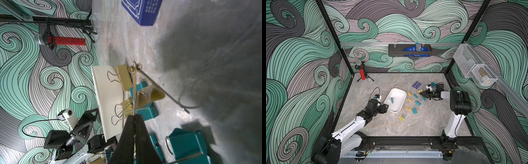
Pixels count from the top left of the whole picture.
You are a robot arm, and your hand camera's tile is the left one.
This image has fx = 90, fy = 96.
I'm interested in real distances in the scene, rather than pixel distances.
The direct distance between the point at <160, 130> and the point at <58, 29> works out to 87.7 cm.
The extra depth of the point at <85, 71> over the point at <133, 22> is 67.9 cm.
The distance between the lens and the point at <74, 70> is 76.8 cm.
